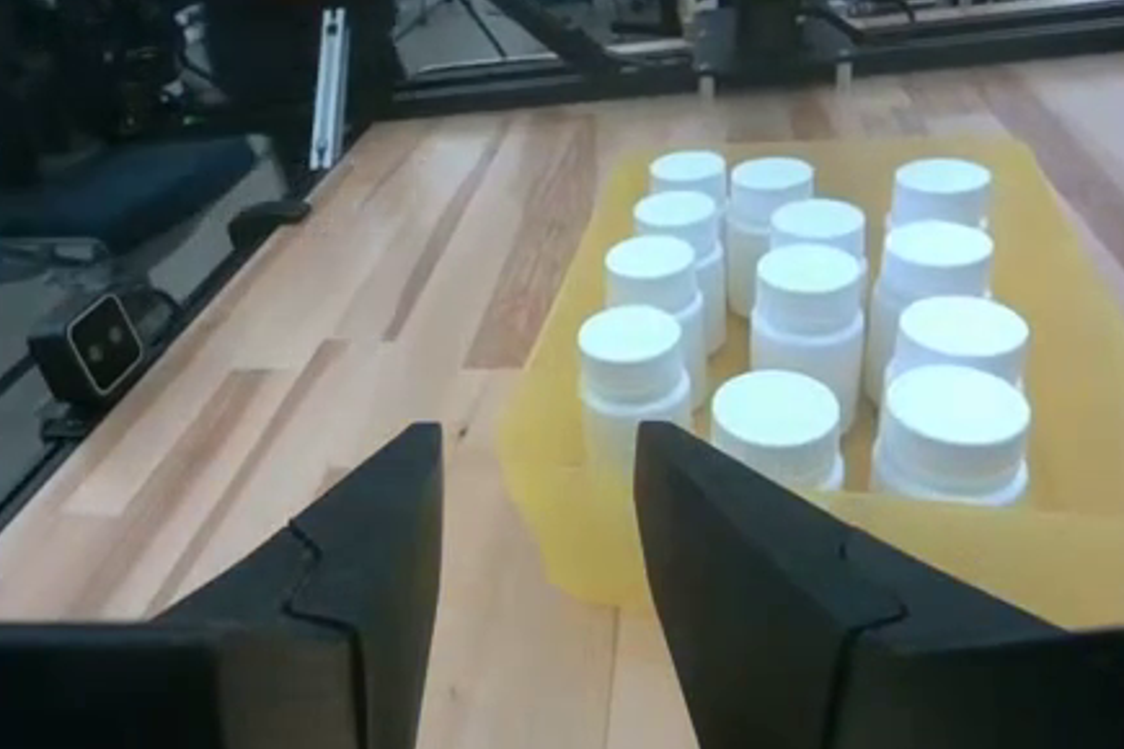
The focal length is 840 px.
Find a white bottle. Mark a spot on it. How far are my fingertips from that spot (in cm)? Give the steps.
Where the fingertips would meet: pixel (542, 453), depth ≈ 10.9 cm
White bottle: pixel (810, 318), depth ≈ 30.1 cm
Forward = object depth - fingertip depth = 30.1 - 10.9 = 19.2 cm
Right of the fingertips ≈ 11.5 cm
Down from the fingertips ≈ -1.5 cm
Distance = sqrt(forward^2 + right^2 + down^2) = sqrt(19.2^2 + 11.5^2 + (-1.5)^2) = 22.4 cm
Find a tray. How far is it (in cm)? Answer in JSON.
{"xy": [1081, 554], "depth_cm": 20.9}
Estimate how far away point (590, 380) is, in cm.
29.0
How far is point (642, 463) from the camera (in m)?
0.10
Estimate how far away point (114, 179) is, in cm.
177.9
